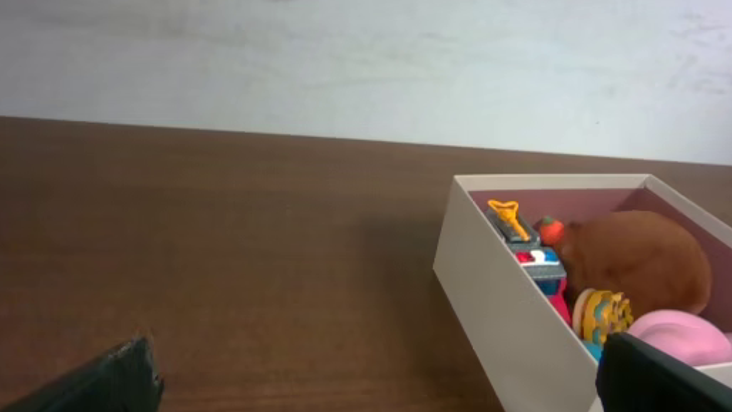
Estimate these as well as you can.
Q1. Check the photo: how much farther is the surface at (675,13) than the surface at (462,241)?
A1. Roughly 0.227 m farther from the camera.

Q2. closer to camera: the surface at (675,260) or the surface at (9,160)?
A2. The surface at (675,260) is closer.

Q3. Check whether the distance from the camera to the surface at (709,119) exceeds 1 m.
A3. no

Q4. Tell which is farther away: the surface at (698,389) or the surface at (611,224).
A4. The surface at (611,224), I'd say.

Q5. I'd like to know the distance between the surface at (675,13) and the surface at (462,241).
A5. Looks like 0.485 m.

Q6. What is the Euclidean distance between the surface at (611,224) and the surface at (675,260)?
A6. The distance is about 0.049 m.

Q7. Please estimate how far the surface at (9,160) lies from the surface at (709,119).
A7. My estimate is 0.896 m.

